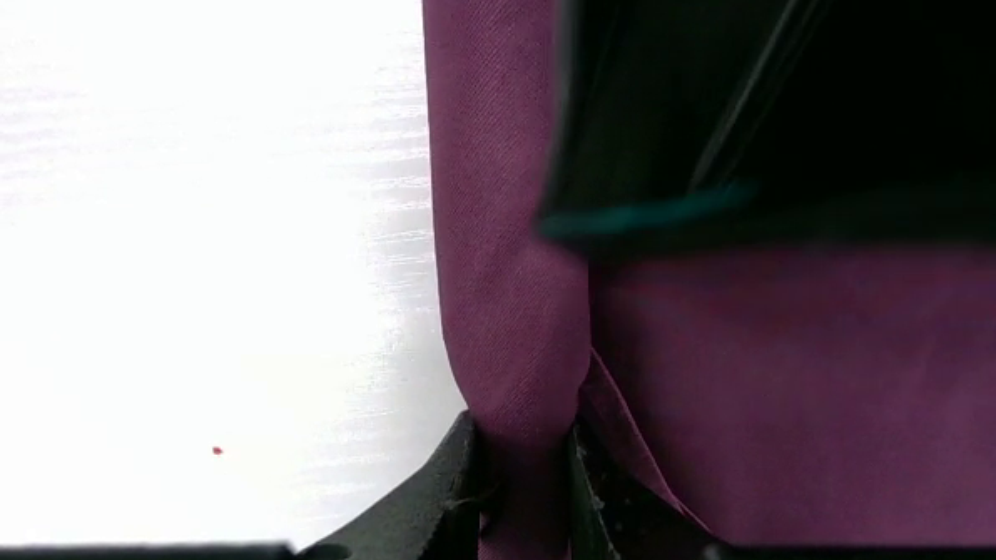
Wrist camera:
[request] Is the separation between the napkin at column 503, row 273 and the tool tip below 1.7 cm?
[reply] No
